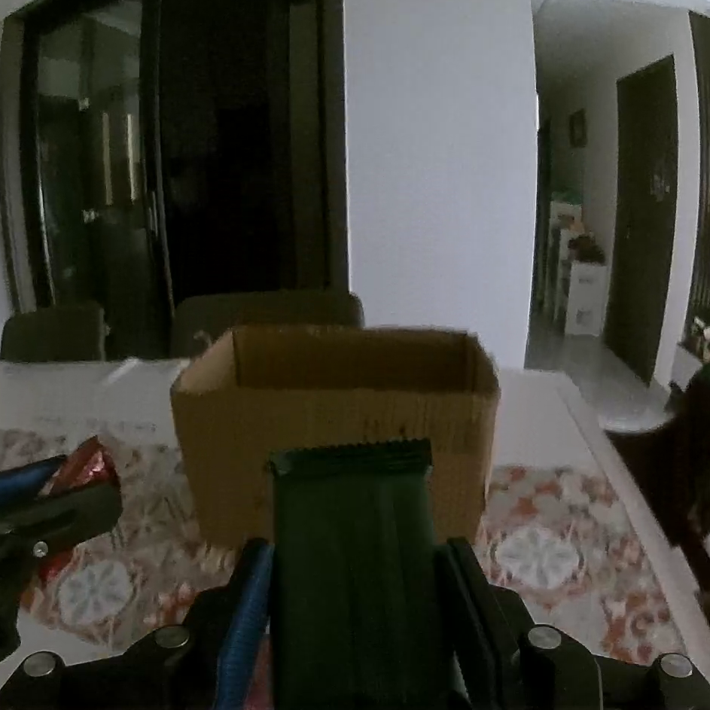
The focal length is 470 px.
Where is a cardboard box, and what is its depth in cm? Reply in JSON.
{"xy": [406, 399], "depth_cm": 28.9}
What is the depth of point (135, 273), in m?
1.641
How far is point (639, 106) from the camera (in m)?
2.120
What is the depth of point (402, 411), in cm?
29.4
